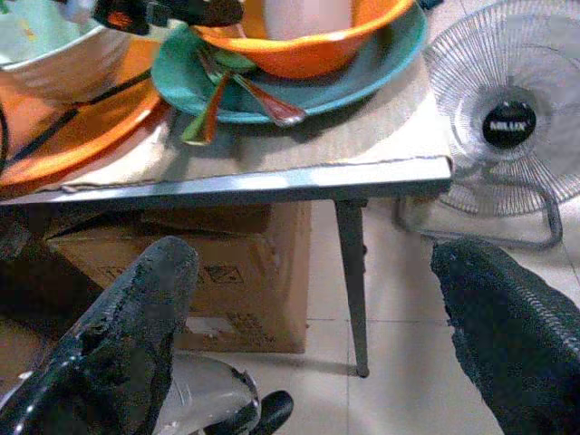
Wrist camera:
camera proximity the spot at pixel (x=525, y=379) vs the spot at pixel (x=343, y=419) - The spot at pixel (x=525, y=379).
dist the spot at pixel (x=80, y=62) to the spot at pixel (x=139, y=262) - 314 millimeters.
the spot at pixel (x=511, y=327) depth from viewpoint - 70 millimeters.
